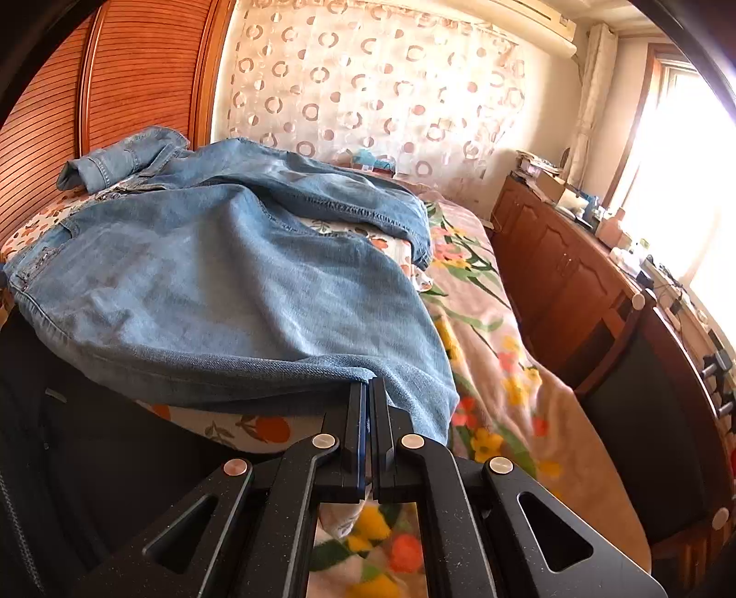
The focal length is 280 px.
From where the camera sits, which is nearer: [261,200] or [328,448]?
[328,448]

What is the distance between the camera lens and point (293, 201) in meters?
0.31

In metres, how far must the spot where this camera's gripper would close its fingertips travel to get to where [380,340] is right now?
0.06

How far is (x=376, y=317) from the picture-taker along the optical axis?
0.20 meters

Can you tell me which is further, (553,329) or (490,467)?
(553,329)

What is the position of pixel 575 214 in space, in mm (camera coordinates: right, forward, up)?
(1215, 1250, 580)

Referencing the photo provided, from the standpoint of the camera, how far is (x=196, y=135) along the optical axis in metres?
1.07

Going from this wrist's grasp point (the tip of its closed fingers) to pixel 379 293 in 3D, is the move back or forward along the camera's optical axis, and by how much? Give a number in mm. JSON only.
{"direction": "forward", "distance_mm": 92}

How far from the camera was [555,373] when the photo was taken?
41.51 inches

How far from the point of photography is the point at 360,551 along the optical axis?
10.72 inches

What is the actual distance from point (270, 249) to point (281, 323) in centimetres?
8.6

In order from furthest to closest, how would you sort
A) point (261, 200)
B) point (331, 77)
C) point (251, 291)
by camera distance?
point (331, 77), point (261, 200), point (251, 291)

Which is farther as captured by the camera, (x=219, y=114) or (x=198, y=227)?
(x=219, y=114)

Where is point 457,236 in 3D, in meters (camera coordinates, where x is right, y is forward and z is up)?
(0.373, 1.095, 0.318)

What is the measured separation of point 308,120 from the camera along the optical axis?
5.677 ft

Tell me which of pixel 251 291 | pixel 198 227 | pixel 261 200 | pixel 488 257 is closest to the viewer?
pixel 251 291

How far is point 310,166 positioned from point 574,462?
2.402ft

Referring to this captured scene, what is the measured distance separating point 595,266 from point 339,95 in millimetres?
1923

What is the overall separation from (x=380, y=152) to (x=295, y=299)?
6.814 feet

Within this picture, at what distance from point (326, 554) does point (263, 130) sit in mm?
2428

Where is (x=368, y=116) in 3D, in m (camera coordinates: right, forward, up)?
(0.021, 1.700, 1.434)

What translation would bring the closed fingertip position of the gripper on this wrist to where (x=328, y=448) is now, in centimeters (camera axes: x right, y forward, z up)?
(-1.1, -5.6, -0.1)

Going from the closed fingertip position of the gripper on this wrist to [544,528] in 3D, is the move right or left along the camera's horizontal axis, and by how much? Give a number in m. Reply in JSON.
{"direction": "right", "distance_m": 0.043}

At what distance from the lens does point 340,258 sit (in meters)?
0.24

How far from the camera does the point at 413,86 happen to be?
4.946ft

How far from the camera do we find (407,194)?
1.510 ft

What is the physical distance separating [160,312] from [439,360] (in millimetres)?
207
